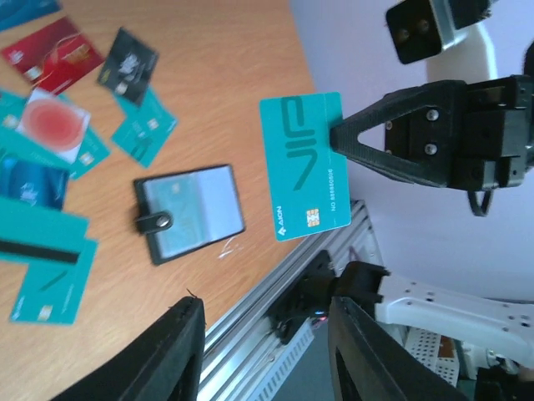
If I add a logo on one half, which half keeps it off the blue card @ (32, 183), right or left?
right
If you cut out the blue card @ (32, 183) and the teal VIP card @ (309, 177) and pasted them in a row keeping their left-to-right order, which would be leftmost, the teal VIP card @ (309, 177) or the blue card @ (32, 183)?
the blue card
